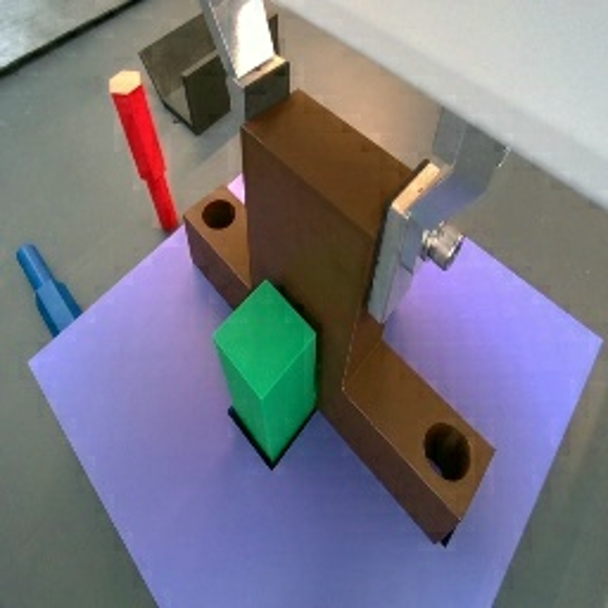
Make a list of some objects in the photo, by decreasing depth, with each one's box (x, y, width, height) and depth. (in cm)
- dark gray metal bracket: [140, 12, 138, 123]; 40.2 cm
- blue peg: [17, 245, 64, 92]; 26.0 cm
- red peg: [109, 71, 69, 159]; 23.6 cm
- purple square board: [31, 228, 570, 380]; 19.7 cm
- green block: [214, 280, 102, 183]; 14.4 cm

